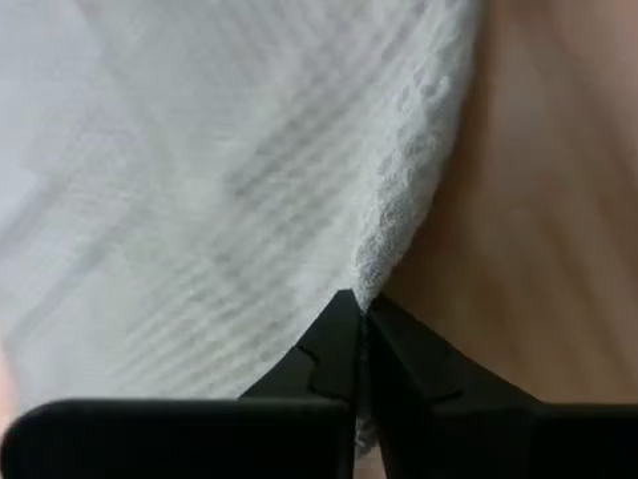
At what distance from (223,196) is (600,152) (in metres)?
0.128

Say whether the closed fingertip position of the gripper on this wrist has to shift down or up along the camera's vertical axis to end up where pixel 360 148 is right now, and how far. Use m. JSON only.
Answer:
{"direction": "up", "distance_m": 0.050}

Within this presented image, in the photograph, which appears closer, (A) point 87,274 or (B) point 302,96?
(B) point 302,96

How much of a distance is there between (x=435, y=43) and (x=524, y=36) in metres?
0.025

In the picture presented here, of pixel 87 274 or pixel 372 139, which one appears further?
pixel 87 274

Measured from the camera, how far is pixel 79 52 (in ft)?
0.762

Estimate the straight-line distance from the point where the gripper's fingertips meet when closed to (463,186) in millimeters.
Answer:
53

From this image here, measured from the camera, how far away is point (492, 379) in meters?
0.063

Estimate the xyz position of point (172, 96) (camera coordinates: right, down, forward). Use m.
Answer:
(-0.065, -0.063, 0.191)

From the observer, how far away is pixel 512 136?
123mm

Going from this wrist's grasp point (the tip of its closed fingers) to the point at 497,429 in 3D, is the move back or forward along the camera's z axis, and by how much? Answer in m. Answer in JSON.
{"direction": "back", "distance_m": 0.069}

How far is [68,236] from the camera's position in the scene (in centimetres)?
23.5

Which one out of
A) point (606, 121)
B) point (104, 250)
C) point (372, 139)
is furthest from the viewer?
point (104, 250)

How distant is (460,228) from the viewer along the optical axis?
0.130 metres

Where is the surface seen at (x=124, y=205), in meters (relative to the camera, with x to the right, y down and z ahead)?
(-0.094, -0.016, 0.207)

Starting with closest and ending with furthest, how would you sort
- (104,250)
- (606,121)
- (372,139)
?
(606,121) → (372,139) → (104,250)

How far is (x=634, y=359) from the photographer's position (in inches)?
4.20

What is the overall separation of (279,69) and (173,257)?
0.090m

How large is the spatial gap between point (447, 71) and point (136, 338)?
6.82 inches

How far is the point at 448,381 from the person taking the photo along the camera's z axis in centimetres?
6.2

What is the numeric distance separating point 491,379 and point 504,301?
6.6cm

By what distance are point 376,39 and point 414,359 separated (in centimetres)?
11.0

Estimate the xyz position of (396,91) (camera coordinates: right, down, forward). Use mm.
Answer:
(24, -47, 136)

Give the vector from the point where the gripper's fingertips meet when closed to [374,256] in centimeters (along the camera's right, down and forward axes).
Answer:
(0.6, -1.5, 2.1)

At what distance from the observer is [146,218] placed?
0.198 metres

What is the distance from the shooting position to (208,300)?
17.7 cm

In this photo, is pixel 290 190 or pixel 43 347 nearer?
pixel 290 190
